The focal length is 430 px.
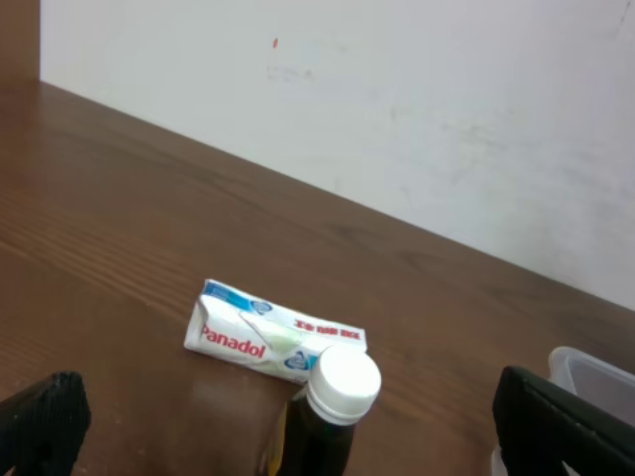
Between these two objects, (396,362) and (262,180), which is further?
(262,180)

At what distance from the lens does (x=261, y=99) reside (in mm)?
598

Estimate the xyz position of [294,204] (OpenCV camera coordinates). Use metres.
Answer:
(-0.032, -0.044, 0.568)

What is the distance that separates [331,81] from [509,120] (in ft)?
0.750

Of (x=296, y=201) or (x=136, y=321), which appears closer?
(x=136, y=321)

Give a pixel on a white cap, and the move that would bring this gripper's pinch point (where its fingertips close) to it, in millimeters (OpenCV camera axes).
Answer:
(331, 402), offset (15, 36, 88)

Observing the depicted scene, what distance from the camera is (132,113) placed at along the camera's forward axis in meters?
0.646

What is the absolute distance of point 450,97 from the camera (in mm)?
551

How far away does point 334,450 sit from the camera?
19.2 centimetres

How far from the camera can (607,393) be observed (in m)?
0.277

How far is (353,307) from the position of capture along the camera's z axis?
1.386ft

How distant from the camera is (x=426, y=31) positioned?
0.524 m

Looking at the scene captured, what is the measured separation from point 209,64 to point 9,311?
0.432m

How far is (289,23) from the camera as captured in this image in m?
0.549

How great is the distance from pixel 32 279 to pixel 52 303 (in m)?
0.031

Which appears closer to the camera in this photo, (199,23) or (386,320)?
(386,320)

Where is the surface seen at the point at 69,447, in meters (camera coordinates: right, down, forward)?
(-0.051, 0.043, 0.084)

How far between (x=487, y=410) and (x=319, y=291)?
17.6cm
